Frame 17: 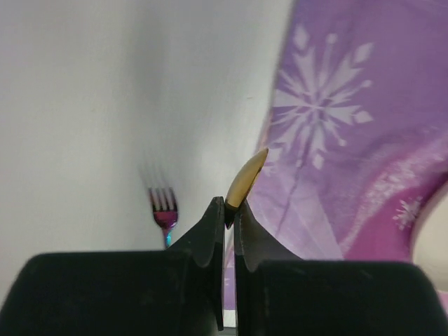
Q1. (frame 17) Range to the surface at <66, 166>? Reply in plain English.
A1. 25.3 cm.

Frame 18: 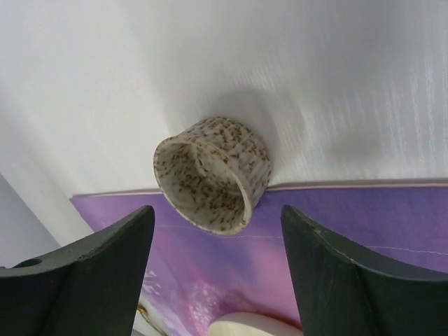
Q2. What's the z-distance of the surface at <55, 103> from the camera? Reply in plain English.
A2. That's 28.0 cm.

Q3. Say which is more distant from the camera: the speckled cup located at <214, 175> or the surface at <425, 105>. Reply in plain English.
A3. It's the speckled cup located at <214, 175>.

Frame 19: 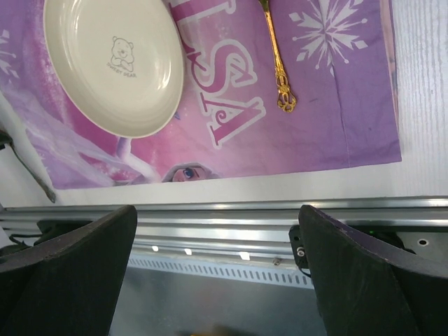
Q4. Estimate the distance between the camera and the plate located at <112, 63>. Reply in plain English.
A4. About 34.8 cm from the camera.

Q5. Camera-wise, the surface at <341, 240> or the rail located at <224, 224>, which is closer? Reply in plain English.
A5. The surface at <341, 240> is in front.

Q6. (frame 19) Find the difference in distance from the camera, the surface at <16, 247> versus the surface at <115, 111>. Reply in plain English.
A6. 15.9 cm, approximately.

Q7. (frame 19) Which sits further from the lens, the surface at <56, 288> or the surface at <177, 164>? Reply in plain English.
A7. I think the surface at <177, 164>.

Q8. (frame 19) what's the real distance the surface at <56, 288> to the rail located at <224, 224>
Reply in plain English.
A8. About 35.2 cm apart.

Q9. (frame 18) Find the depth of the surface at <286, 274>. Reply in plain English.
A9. Estimated at 22.8 cm.

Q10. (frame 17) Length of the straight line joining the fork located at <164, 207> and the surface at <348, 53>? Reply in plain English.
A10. Estimated: 22.3 cm.

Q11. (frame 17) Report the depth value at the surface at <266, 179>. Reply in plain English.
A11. 27.6 cm.

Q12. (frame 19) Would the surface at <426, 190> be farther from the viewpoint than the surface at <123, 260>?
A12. yep

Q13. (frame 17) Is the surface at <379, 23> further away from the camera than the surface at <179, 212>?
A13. nope

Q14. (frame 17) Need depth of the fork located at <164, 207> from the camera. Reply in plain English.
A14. 28.1 cm.

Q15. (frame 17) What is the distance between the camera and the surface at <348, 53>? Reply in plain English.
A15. I'd estimate 23.4 cm.

